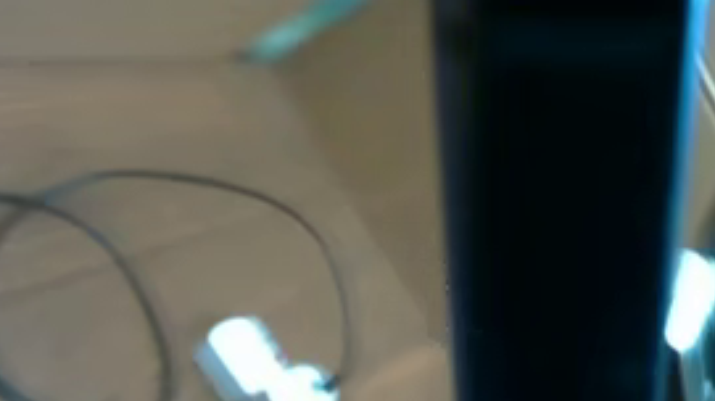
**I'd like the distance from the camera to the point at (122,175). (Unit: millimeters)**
776 millimeters

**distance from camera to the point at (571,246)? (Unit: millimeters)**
43 millimeters

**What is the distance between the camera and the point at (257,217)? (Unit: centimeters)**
89.7 centimeters

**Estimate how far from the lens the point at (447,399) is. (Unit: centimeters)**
100.7 centimeters

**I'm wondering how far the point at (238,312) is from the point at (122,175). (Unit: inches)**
5.8 inches

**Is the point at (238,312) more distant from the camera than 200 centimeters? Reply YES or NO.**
NO

